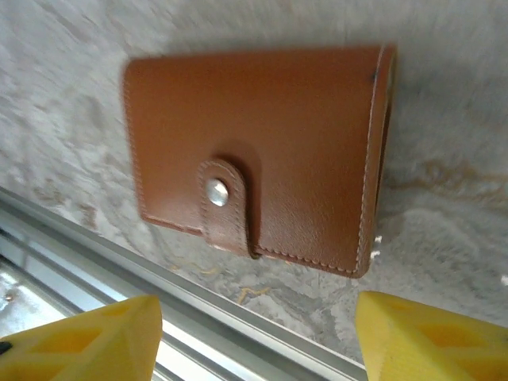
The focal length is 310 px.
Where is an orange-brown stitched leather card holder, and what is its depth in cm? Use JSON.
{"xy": [258, 146], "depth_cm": 10.2}
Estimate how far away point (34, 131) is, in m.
0.209
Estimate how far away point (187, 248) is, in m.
0.164
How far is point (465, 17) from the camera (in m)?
0.087
